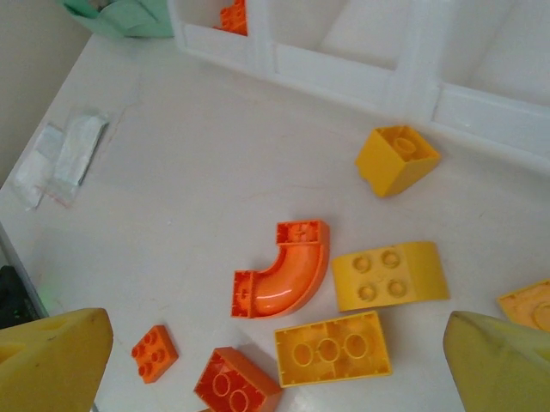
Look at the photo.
Operator: In the wrist cam view, is the white tray @ x=345, y=73 up or down from where the gripper points, and by how much?
Robot: 0.052 metres up
Operator: Should the TCP slide left or right to align with the white tray @ x=345, y=73?
Robot: right
Operator: The white tray @ x=345, y=73 — how far ahead of the fingertips along the approach axis?
Robot: 0.156 metres
